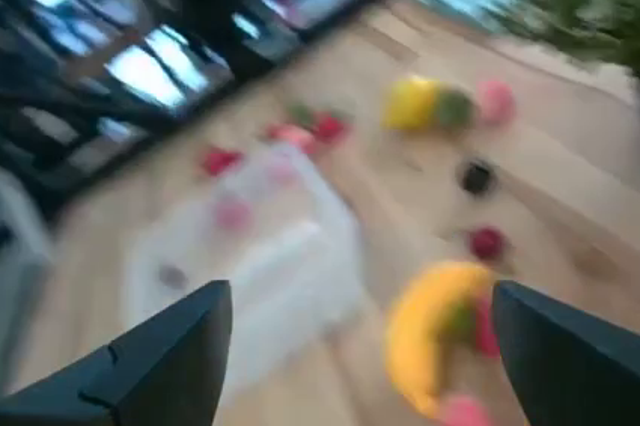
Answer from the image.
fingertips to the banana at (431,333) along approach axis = 146 millimeters
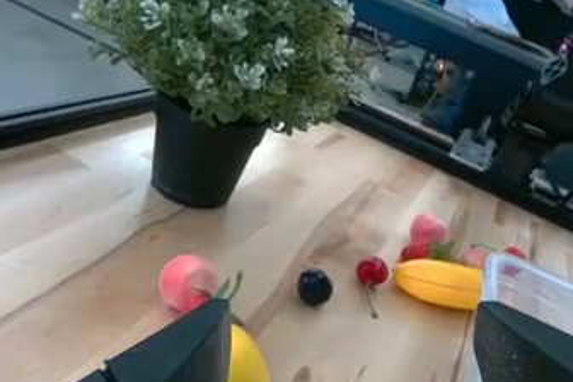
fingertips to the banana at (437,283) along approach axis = 297 millimeters
